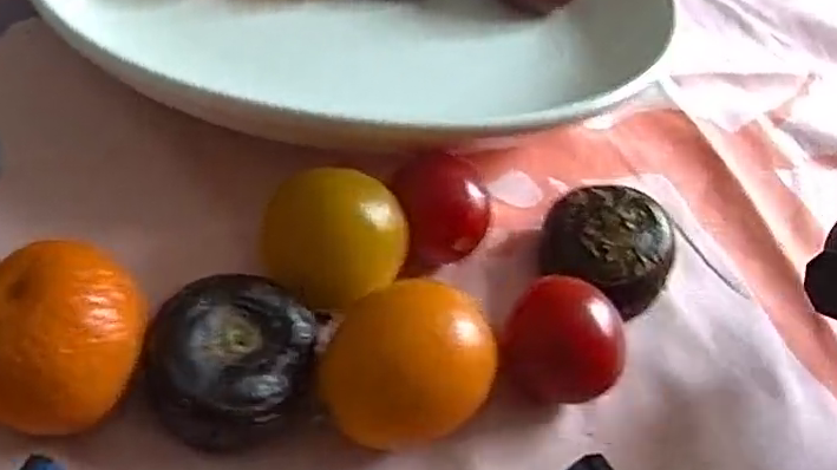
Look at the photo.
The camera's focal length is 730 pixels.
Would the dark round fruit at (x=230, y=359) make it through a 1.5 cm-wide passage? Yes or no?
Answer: no
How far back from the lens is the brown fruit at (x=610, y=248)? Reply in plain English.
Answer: Somewhere near 18.0 cm.
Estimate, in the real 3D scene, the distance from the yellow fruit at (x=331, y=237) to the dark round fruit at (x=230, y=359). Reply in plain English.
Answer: Best guess: 3.6 cm.
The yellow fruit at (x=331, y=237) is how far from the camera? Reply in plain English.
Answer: I'd estimate 16.7 cm.
